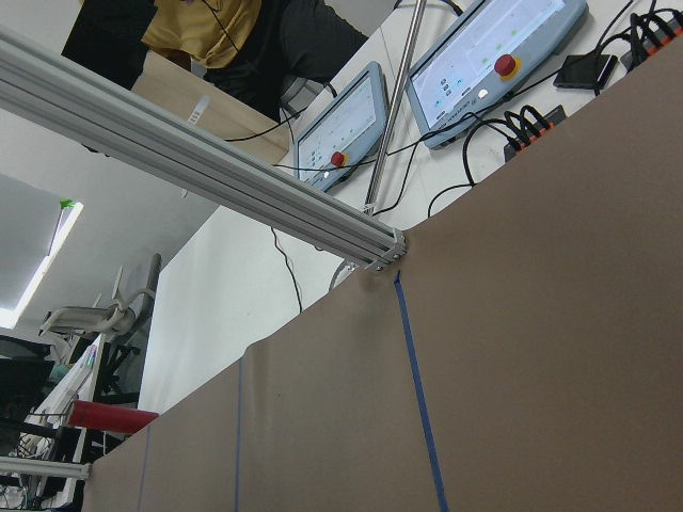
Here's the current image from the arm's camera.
distance camera the point at (279, 144)
(in meters)
Answer:
1.289
which is nearer, the point at (348, 448) or the point at (108, 29)
Answer:
point at (348, 448)
closer one? the point at (208, 363) / the point at (600, 459)
Answer:
point at (600, 459)
